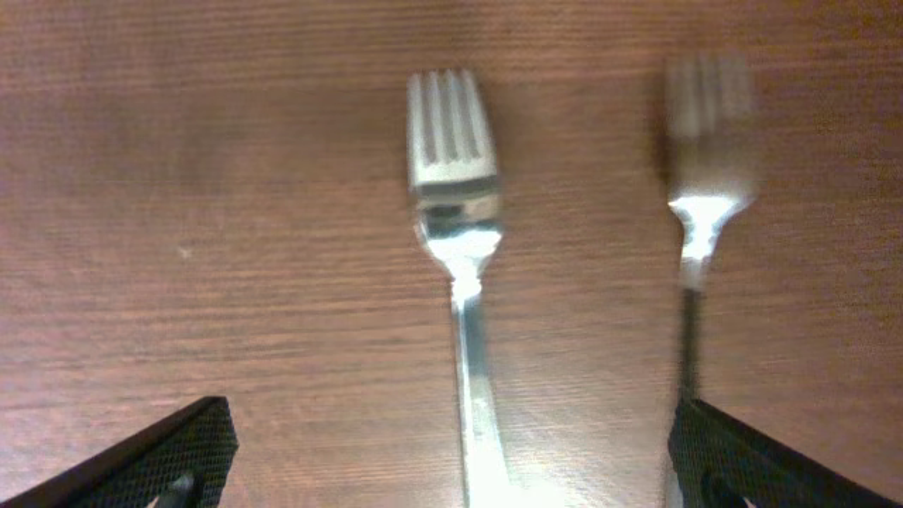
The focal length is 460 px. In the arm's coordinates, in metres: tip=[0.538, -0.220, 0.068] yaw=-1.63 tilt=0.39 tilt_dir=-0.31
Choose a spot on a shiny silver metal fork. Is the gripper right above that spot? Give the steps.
Shiny silver metal fork: at (455, 184)
Going straight down, the gripper lands at: (428, 340)
Gap right in the image ≈ 0.007 m
Gap up in the image ≈ 0.054 m
Image right, in the arm's axes = (cos(yaw), sin(yaw)) = (cos(-1.63), sin(-1.63)) = (-0.059, -0.998)
Image up, in the arm's axes = (-sin(yaw), cos(yaw)) = (0.998, -0.059)
Move = gap right * image right + gap up * image up = 0.007 * (-0.059, -0.998) + 0.054 * (0.998, -0.059) = (0.053, -0.010) m
New position = tip + move = (0.538, -0.220) + (0.053, -0.010) = (0.591, -0.230) m
Length of the move = sqrt(0.053^2 + (-0.010)^2) = 0.054 m
Lined up (within 0.02 m)? 0.054 >= 0.02, so no
